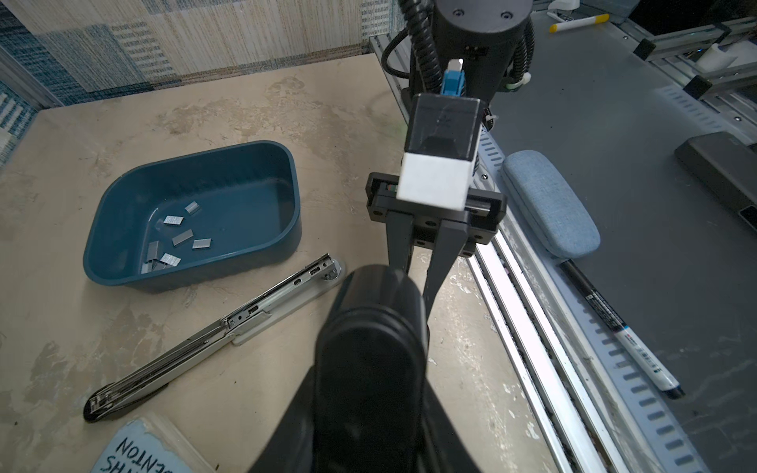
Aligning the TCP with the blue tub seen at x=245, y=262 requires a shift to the left.
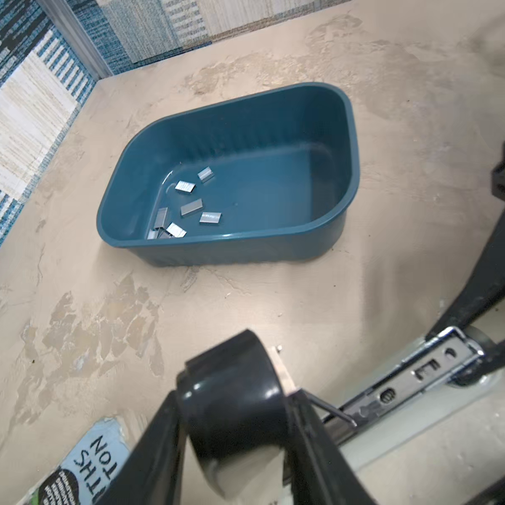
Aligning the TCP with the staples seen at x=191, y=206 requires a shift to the left.
